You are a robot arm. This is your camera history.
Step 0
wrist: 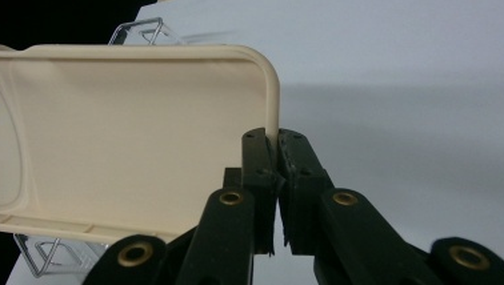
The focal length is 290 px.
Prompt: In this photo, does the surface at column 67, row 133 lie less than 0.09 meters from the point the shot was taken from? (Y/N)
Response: N

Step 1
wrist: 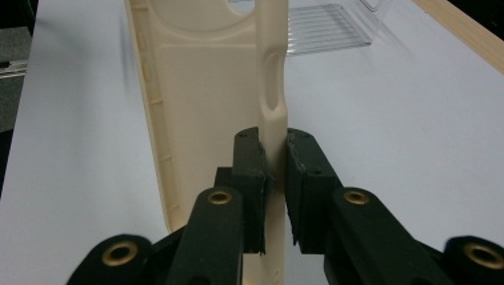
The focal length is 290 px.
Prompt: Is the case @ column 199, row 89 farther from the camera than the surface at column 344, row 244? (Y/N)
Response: Y

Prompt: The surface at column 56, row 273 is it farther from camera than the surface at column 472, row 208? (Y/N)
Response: N

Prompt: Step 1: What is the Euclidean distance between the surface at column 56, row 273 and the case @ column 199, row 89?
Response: Straight line: 0.158 meters.

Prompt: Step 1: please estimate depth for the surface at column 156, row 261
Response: 0.060 meters or so.

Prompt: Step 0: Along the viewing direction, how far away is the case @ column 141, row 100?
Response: It's about 0.140 meters away.

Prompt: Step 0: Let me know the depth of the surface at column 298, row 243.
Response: I'd say 0.079 meters.

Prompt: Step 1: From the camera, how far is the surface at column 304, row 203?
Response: 0.076 meters, roughly.

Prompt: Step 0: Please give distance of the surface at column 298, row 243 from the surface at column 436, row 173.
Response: It comes to 0.127 meters.

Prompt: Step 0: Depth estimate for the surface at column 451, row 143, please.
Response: Close to 0.166 meters.

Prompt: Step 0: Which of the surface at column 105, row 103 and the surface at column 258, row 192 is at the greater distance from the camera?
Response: I think the surface at column 105, row 103.

